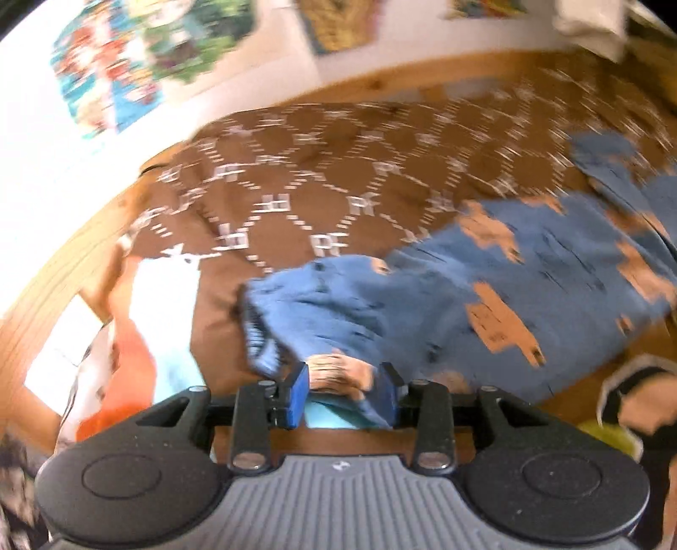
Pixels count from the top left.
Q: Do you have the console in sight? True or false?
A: False
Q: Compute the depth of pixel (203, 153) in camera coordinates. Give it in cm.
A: 43.6 cm
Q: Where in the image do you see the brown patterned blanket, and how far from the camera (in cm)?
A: (317, 182), 41.2 cm
